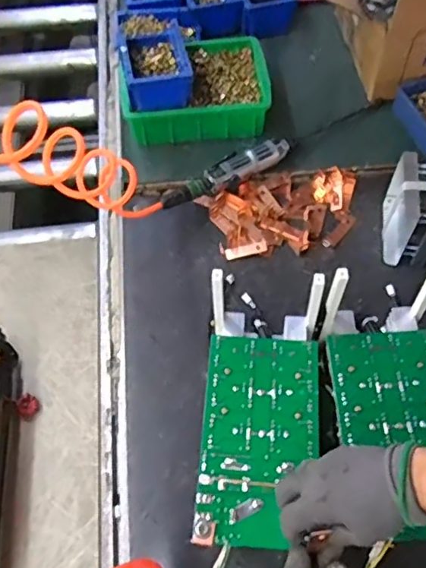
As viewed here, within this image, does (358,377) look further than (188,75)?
No

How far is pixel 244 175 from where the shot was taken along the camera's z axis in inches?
34.48

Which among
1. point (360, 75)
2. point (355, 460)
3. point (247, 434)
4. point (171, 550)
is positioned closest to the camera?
point (355, 460)

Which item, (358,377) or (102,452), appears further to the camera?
(102,452)

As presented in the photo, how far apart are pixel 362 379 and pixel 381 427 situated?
56 millimetres

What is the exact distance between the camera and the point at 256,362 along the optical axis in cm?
61.5

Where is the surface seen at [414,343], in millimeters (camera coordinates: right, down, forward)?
(232, 69, 615)

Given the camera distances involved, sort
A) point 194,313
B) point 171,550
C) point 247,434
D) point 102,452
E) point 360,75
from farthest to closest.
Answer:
point 360,75, point 194,313, point 102,452, point 171,550, point 247,434

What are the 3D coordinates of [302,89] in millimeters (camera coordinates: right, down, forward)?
(174, -377, 1065)

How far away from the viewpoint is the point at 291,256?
849 millimetres

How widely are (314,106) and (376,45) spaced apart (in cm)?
16.5

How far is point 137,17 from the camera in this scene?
1.02 meters

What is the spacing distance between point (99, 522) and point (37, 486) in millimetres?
96

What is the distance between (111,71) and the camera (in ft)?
3.54

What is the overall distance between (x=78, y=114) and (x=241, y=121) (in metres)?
0.34

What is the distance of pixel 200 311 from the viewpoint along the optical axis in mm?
798

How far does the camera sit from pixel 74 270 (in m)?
0.86

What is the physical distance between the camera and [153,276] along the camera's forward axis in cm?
83.7

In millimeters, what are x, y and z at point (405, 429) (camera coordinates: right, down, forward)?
(207, 156, 569)

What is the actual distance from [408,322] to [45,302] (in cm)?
52.6

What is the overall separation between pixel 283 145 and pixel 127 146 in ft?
0.87

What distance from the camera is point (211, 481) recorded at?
0.55 m

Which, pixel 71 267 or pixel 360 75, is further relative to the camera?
pixel 360 75
